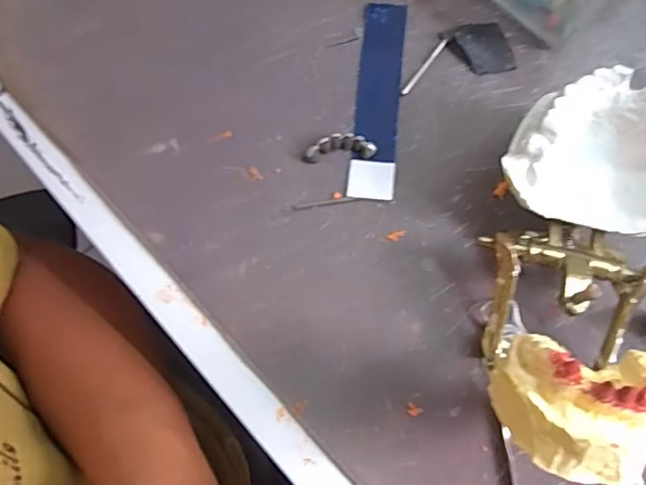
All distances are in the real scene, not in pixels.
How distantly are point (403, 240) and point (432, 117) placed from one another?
0.06 metres

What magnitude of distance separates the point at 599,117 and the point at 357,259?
0.390ft

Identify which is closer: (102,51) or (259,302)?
(259,302)

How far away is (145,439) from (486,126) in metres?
0.21

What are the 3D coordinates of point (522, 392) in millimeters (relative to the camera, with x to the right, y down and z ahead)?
(64, 48, 177)

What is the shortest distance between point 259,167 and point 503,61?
0.430 ft

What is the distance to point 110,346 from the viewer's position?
0.28 m

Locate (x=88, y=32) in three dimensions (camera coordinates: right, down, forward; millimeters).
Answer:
(-116, -104, 291)

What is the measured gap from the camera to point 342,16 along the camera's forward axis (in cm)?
28.8

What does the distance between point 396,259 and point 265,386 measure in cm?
8.1

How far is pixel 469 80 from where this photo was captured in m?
0.28

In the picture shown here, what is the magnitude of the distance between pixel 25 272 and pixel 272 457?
0.588 feet

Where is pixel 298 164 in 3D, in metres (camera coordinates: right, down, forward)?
(-0.011, -0.037, 0.271)

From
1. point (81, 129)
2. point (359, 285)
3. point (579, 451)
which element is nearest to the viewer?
point (579, 451)

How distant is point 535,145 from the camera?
21.9 centimetres

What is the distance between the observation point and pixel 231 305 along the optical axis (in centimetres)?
25.7

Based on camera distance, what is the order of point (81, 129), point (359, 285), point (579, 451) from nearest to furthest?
1. point (579, 451)
2. point (359, 285)
3. point (81, 129)

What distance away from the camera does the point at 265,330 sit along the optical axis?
0.830ft

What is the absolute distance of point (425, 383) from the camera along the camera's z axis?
24.4 cm

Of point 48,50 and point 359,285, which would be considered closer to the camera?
point 359,285

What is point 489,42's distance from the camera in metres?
0.28

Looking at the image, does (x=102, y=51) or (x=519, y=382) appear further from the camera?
(x=102, y=51)

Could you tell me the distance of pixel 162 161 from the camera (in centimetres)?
27.5
